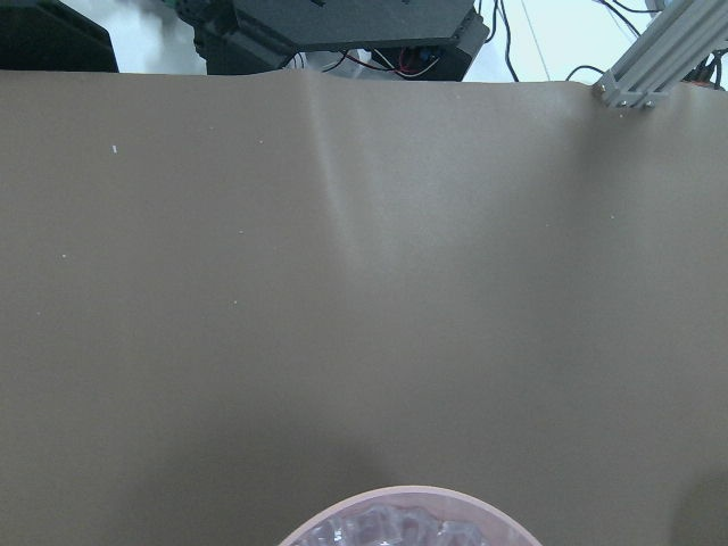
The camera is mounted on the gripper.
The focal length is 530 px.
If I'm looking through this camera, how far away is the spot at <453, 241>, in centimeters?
Approximately 38.1cm.
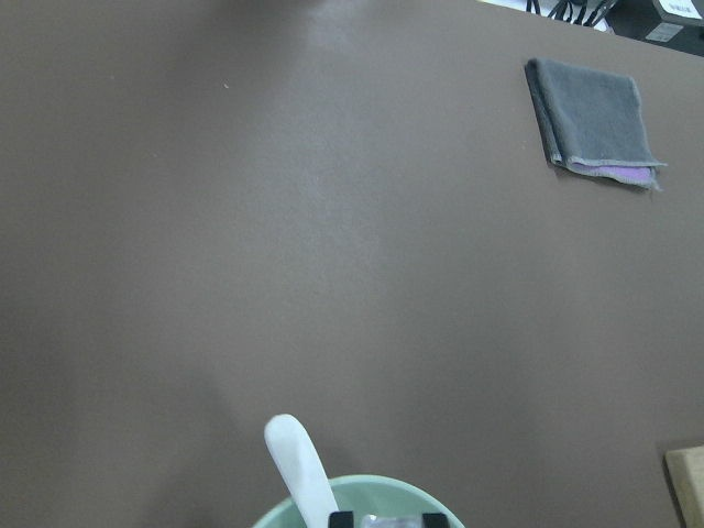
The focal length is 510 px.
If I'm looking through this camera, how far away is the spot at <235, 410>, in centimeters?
Approximately 27.7cm.
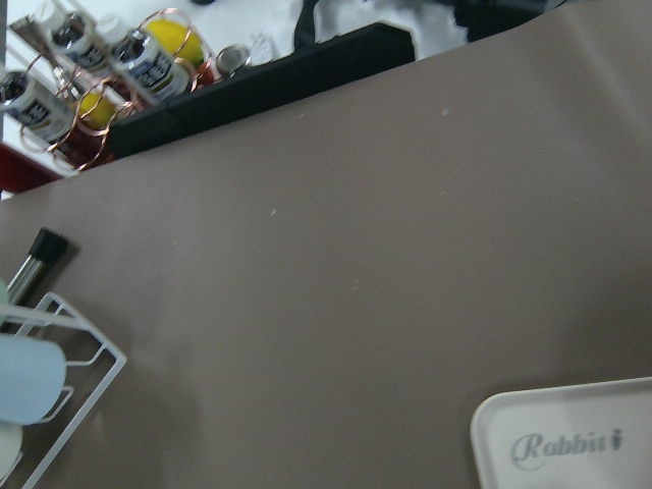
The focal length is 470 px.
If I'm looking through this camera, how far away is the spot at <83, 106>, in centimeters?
Approximately 63.0cm.
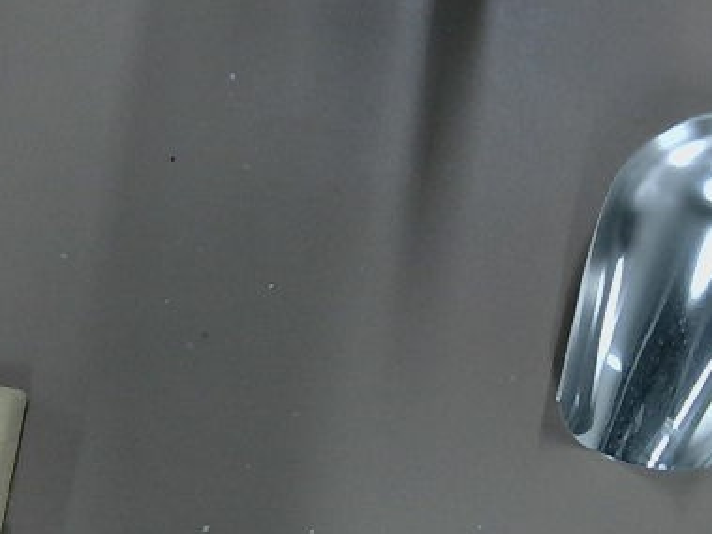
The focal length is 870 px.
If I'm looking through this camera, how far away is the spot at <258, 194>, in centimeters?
Approximately 36.8cm.
